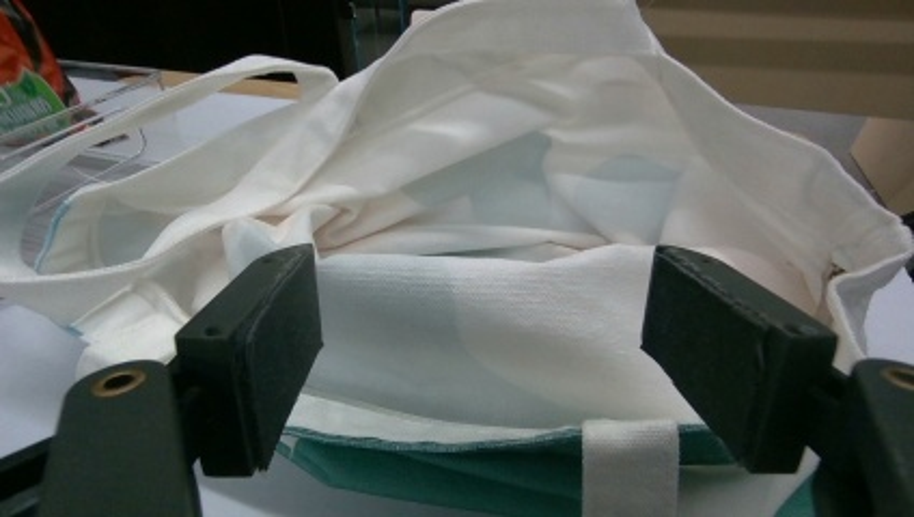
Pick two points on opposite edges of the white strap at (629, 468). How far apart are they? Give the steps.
Actual size ≈ 2.4 cm
Opposite edges: (583, 468), (677, 468)
Size in the image = 677 − 583 = 94 px
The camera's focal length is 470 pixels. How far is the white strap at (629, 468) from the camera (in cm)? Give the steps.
Depth = focal length × actual size / size in the image = 470 × 2.4 / 94 = 12.0 cm
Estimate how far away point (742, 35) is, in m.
1.273
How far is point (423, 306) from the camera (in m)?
0.150
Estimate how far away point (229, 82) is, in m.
0.219
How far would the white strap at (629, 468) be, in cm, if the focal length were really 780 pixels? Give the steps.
Depth = focal length × actual size / size in the image = 780 × 2.4 / 94 = 19.9 cm
